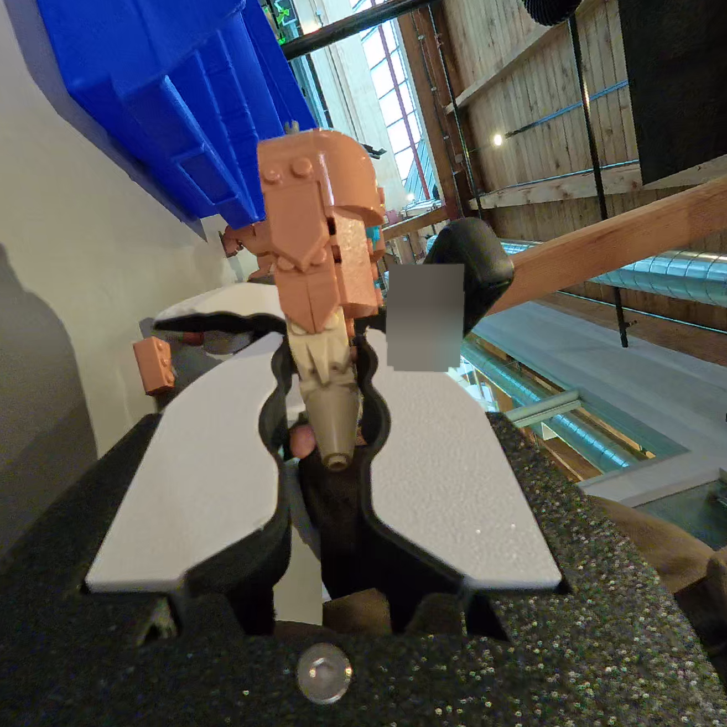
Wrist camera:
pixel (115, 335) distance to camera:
18.3 centimeters
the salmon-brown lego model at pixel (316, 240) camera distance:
11.5 centimeters
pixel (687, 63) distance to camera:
190.7 centimeters
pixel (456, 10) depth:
512.0 centimeters
